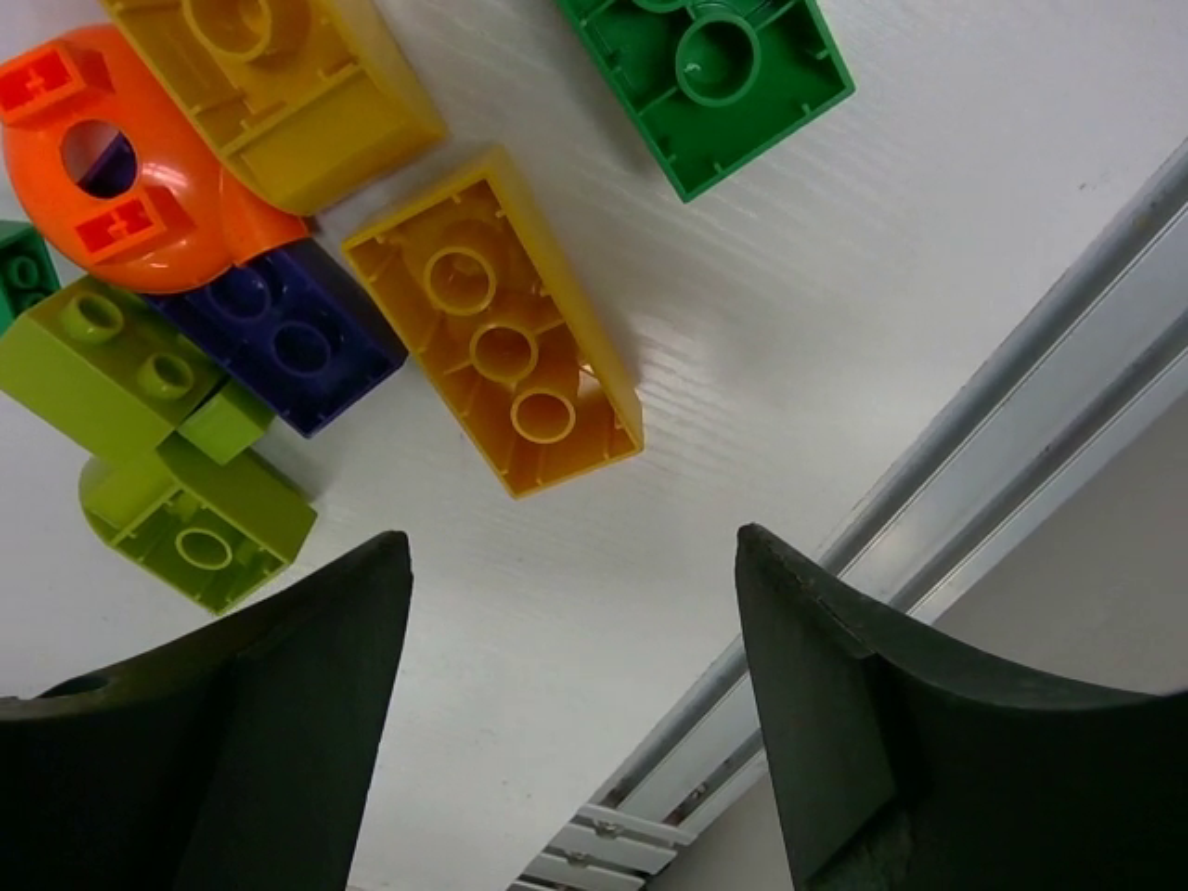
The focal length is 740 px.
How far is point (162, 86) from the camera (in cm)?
11.4
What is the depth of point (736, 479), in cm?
18.4
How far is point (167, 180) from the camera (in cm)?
12.6
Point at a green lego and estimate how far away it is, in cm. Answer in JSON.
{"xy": [715, 78], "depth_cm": 11.5}
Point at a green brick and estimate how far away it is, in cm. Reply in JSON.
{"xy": [93, 361], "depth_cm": 13.5}
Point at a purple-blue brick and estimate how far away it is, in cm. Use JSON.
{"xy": [290, 325], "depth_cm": 14.8}
